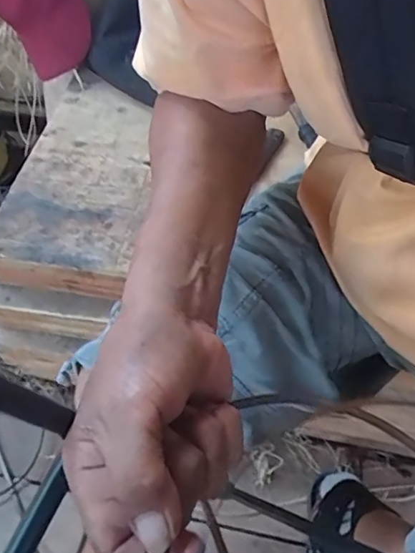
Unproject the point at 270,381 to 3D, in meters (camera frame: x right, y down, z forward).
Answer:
(0.049, 0.081, 0.409)

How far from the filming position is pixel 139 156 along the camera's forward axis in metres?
0.690

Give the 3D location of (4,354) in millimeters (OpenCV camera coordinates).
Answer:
(-268, 102, 698)

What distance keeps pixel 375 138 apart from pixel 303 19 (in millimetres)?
81

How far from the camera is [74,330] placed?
666mm

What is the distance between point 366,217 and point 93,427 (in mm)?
211

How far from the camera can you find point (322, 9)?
0.785 ft

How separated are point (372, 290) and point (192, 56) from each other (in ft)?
0.650

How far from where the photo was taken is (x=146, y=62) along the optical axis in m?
0.341

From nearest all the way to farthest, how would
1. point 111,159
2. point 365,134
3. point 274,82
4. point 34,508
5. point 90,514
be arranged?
1. point 90,514
2. point 34,508
3. point 365,134
4. point 274,82
5. point 111,159

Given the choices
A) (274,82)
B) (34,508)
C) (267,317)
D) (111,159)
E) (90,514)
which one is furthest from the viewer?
(111,159)

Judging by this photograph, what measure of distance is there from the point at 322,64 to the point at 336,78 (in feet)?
0.039

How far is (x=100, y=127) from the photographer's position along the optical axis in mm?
742

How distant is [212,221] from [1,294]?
0.437m

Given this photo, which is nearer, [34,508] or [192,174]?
[34,508]

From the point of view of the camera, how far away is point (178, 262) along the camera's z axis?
27.8 centimetres

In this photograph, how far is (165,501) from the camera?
0.680 feet

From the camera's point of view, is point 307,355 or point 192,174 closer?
point 192,174

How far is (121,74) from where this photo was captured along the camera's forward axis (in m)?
0.708

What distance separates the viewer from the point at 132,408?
0.211m

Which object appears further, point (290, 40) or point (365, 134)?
point (365, 134)

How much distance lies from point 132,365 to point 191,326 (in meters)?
0.043

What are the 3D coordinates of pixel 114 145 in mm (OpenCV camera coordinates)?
(-130, -182, 710)
